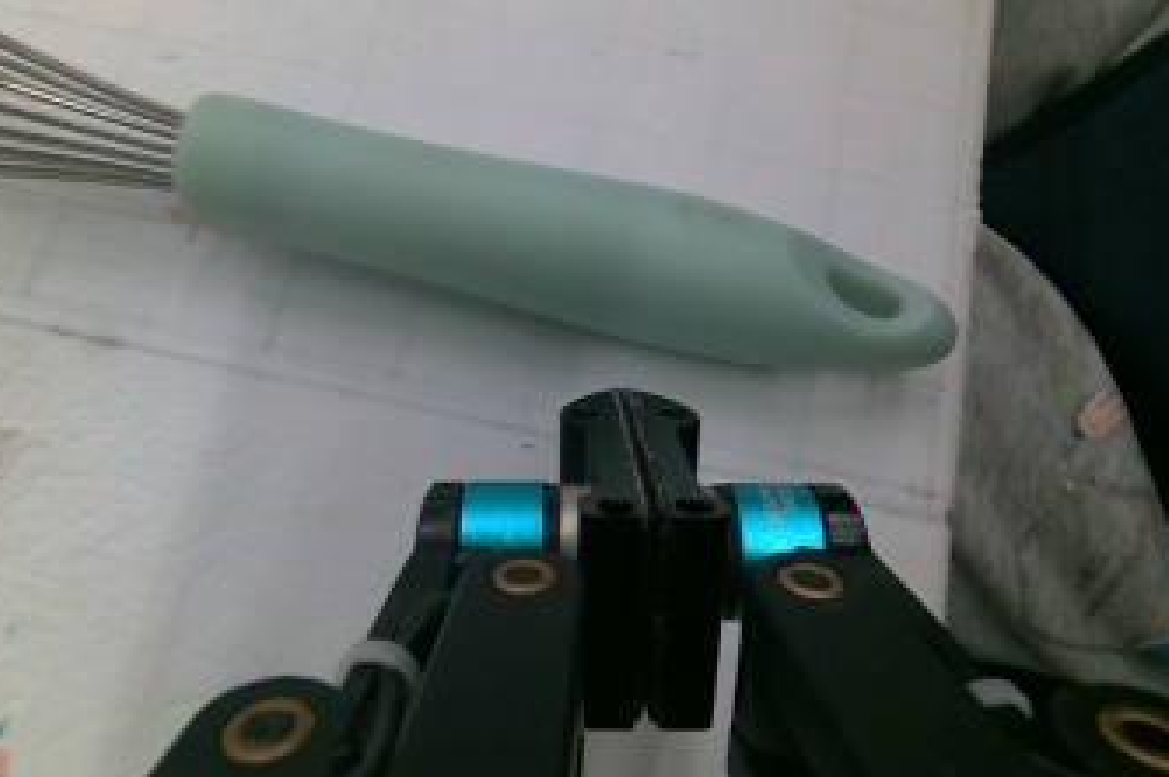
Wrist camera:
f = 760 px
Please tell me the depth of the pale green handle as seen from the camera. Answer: 12 cm
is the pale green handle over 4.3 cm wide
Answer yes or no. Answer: no
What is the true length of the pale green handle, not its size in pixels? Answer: 13 cm
